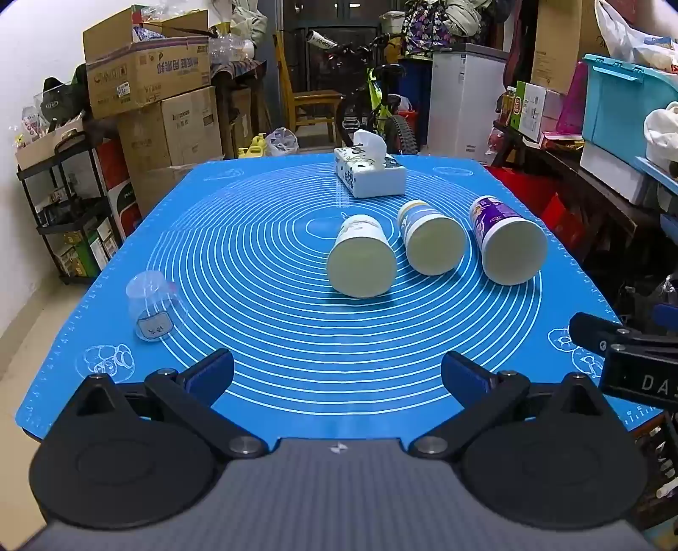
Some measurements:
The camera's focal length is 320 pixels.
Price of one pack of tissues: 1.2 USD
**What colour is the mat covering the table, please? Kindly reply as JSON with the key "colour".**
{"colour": "blue"}

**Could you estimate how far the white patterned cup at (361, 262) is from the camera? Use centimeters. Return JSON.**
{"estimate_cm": 29.0}

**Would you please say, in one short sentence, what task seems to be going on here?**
The gripper seems to be getting ready to pick up or arrange the cups on the table.

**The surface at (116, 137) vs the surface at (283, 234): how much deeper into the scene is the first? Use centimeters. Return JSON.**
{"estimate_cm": 49.2}

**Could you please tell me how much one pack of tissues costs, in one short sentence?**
One pack of tissues costs 1.2 USD.

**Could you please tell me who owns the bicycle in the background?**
I can't tell from the photo.

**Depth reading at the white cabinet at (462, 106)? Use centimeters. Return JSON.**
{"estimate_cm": 130.3}

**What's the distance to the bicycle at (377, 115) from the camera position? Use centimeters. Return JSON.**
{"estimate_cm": 115.3}

